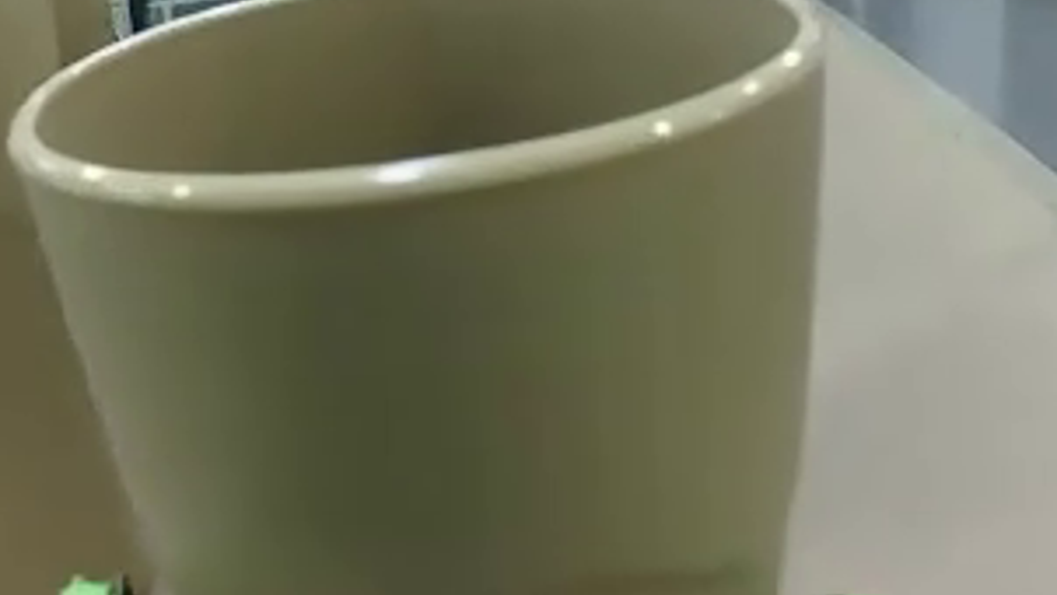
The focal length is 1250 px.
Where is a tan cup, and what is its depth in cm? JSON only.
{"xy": [397, 243], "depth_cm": 9.4}
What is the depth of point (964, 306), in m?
0.39
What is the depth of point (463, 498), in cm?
10.4
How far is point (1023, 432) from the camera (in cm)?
31.5
